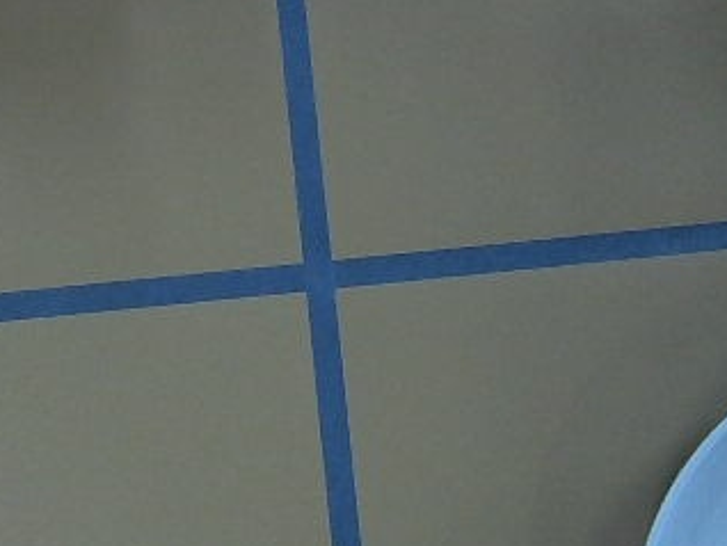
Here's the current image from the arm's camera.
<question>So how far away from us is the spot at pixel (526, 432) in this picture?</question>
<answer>0.371 metres</answer>
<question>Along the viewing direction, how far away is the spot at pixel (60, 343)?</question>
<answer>0.358 metres</answer>
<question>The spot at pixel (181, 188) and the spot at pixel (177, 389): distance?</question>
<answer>0.070 metres</answer>
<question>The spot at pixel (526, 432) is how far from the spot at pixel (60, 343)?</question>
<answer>0.164 metres</answer>
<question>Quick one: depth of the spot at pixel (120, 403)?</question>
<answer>0.358 metres</answer>
